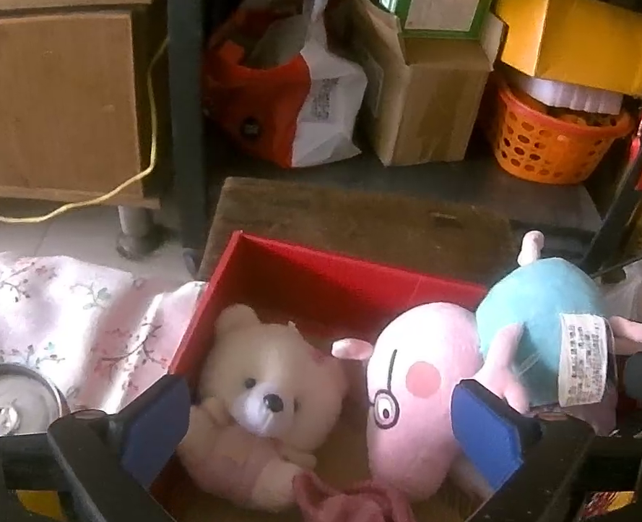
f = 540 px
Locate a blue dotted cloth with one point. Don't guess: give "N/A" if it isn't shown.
N/A

How far from the camera would you say the low wooden cabinet at (x=8, y=102) is? Don't guess: give "N/A" if it isn't shown.
52.4 centimetres

How distant is the spot at pixel (x=97, y=218) from the wooden board at (x=362, y=217)? Don't guess: give "N/A" if it isn't shown.
47.1 centimetres

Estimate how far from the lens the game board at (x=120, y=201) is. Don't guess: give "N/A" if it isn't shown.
N/A

How far into the scene is the spot at pixel (x=519, y=118), counting from the camera?
66.5 centimetres

What is the distance between the camera and the spot at pixel (x=321, y=288)?
32.8 centimetres

How far from the camera would you say the red box at (x=326, y=275) is? Don't guess: give "N/A" if it isn't shown.
32.3 centimetres

